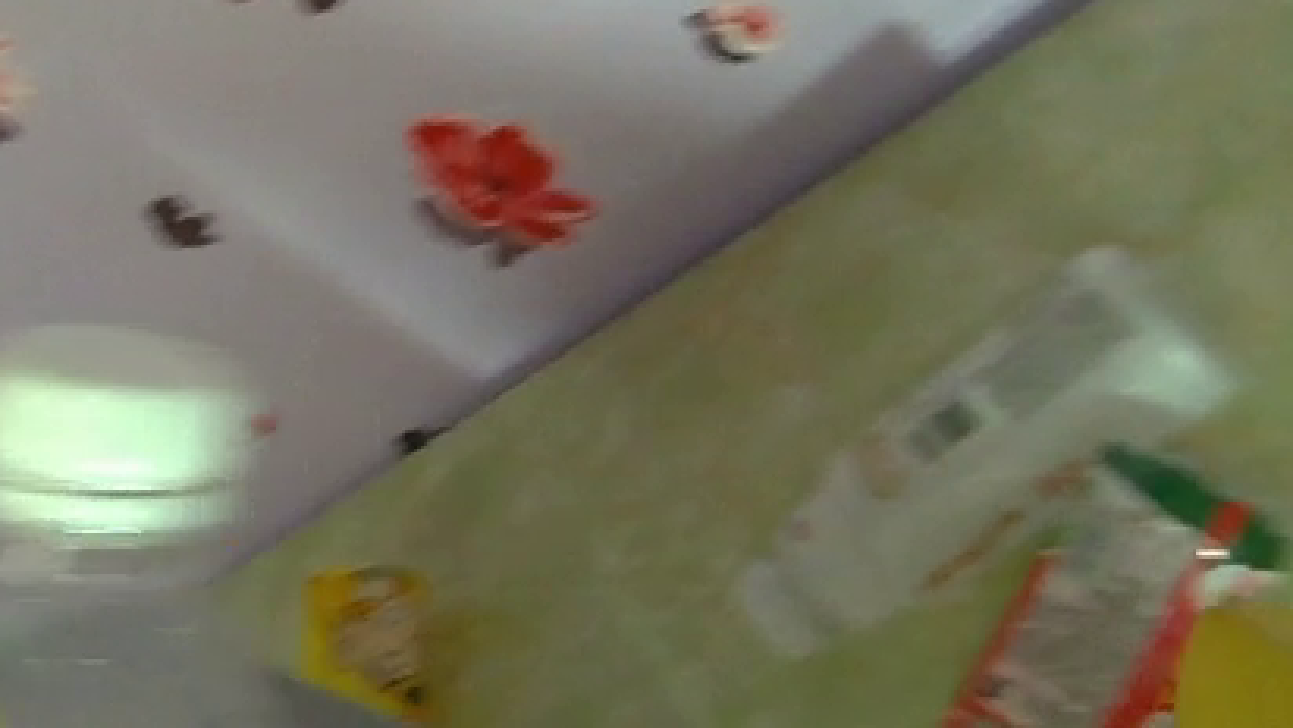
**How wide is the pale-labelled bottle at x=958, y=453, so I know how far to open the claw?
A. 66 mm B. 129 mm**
A

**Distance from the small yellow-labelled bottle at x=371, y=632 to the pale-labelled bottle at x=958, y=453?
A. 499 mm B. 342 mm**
B

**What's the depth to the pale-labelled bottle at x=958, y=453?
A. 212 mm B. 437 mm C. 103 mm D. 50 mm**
B

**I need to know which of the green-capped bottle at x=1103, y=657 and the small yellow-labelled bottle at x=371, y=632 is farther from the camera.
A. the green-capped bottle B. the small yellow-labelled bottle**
B

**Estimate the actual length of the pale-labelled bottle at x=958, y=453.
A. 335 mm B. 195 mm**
B

